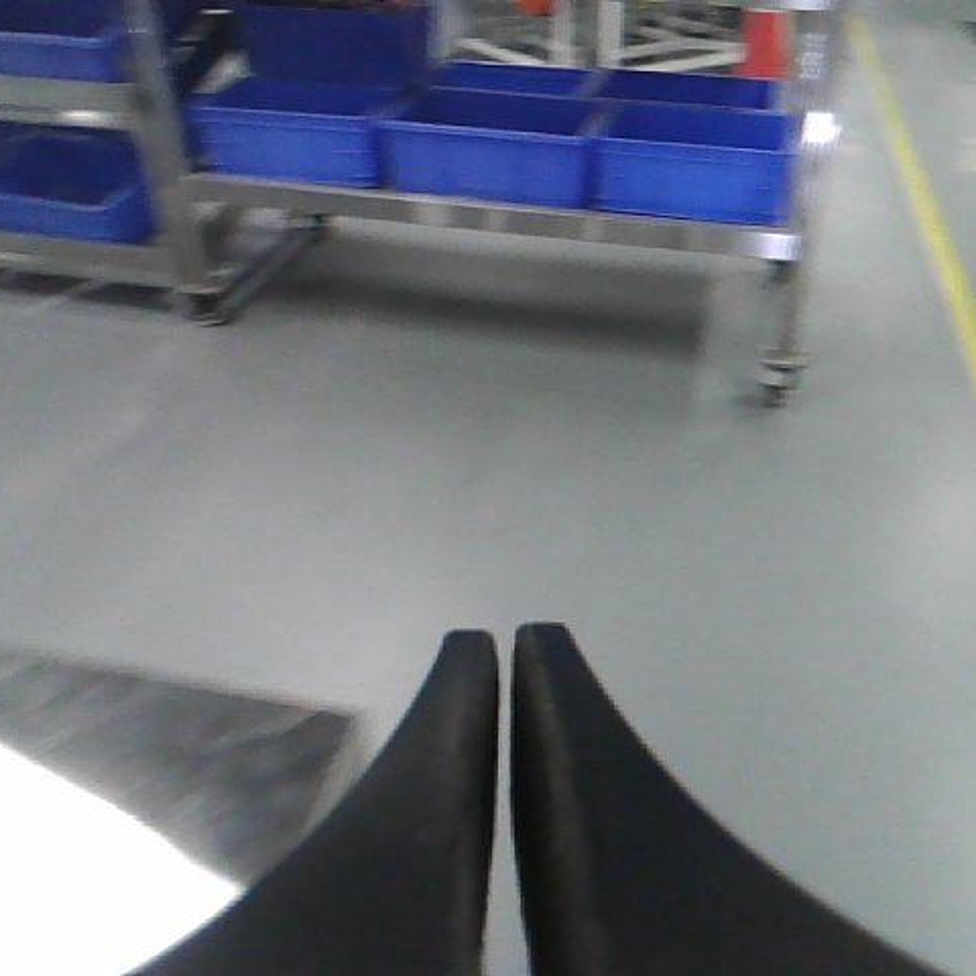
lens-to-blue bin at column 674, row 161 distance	2.08 m
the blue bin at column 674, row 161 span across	0.40 m
